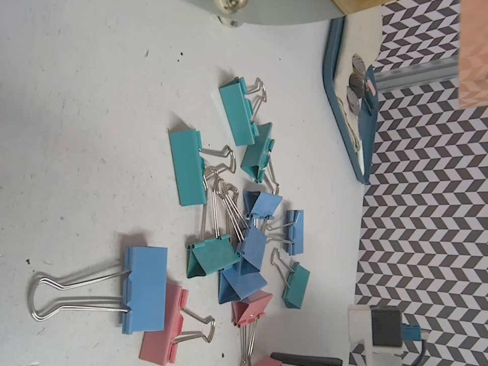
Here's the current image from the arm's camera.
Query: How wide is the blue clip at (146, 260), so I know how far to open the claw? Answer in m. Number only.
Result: 0.03
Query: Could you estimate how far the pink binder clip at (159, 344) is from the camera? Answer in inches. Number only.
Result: 9
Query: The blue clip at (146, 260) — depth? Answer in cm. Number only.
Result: 21
